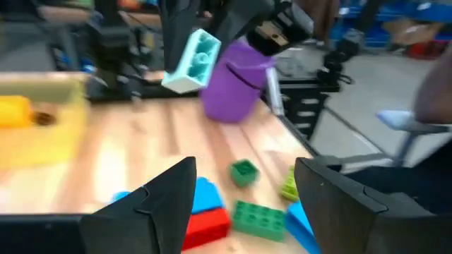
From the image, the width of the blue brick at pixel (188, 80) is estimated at 0.8 in.
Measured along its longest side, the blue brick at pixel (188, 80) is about 1.7 in.
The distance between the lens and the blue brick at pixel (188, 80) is 5.6 in.
